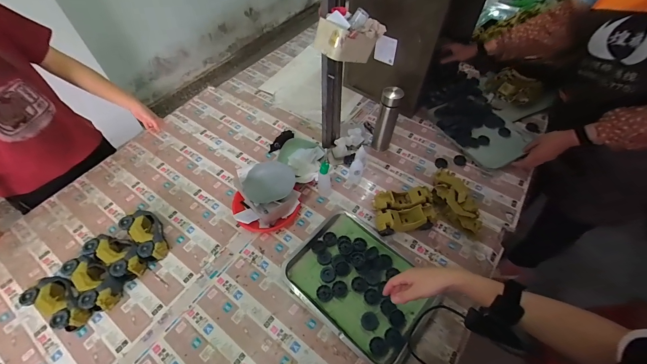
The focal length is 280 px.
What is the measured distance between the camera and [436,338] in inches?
25.98

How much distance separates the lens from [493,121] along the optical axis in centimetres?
110.6

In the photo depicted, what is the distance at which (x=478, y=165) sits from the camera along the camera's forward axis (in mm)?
965

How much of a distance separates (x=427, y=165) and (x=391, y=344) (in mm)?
585

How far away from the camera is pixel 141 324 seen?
2.272ft

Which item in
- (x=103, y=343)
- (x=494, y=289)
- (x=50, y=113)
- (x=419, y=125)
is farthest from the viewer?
(x=419, y=125)

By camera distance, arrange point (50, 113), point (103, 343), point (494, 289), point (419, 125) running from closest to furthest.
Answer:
point (494, 289), point (103, 343), point (50, 113), point (419, 125)

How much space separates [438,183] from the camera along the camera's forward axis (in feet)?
2.910

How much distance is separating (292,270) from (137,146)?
2.555 ft

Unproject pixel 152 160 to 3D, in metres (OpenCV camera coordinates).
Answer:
(-0.613, -0.078, 1.003)

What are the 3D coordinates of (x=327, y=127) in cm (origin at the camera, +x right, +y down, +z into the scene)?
(1.2, -18.2, 93.2)

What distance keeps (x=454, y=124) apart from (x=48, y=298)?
1343 millimetres

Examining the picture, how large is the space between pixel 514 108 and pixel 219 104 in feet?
4.066

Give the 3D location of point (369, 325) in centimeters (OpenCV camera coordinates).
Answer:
(11.2, 34.7, 67.8)

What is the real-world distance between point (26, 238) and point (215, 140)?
623 millimetres

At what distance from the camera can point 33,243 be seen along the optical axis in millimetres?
836

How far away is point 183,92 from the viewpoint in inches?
96.78

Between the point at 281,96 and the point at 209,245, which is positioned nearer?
the point at 209,245

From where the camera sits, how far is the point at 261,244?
0.798 m

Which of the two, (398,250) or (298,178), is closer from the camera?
(398,250)

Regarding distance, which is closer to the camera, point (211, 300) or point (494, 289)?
point (494, 289)

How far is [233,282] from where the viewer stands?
0.747 meters

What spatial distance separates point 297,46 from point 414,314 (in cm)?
134.2
